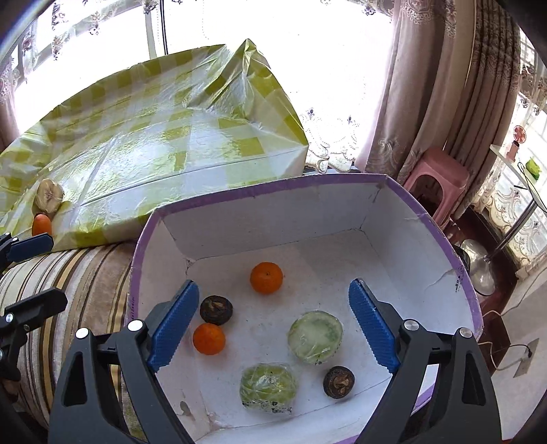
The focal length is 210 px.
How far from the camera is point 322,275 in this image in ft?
0.935

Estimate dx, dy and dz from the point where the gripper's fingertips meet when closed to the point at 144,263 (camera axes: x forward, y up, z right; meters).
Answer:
(0.046, 0.000, -0.129)

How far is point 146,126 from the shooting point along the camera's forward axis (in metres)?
0.382

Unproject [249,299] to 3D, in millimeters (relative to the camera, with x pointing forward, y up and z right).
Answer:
(261, -95, -34)

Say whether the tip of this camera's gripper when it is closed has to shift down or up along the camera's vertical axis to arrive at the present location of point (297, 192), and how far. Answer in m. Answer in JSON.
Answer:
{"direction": "up", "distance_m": 0.077}

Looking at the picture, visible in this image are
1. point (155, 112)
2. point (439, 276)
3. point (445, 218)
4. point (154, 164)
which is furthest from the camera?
point (445, 218)

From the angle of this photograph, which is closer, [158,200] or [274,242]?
[158,200]

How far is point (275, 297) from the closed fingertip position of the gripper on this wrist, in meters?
0.146

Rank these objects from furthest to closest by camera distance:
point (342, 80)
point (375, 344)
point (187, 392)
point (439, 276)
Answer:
point (342, 80), point (439, 276), point (187, 392), point (375, 344)

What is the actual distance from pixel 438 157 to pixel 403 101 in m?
0.364

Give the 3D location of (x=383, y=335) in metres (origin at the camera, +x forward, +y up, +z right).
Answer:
(0.068, -0.043, 0.043)

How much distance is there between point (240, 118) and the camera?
35.6 cm

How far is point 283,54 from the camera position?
2.063 feet

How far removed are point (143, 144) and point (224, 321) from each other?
0.340 metres

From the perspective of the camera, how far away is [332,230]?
1.067ft

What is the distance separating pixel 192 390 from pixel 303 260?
23.1cm

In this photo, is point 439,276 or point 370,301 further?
point 439,276

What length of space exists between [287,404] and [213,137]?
1.257 ft

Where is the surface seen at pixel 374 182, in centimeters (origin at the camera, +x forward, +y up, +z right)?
(25.7, 6.0, 13.5)

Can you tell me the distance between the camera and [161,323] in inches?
2.83

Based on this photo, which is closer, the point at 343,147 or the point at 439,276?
the point at 439,276

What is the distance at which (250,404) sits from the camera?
153 mm

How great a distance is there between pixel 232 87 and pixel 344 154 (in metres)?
0.903

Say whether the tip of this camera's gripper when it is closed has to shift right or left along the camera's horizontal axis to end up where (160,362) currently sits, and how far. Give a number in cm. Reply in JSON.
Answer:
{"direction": "left", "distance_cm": 4.5}

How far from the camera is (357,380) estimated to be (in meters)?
0.189

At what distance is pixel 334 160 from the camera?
112.4 centimetres

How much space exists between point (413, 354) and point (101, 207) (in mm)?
338
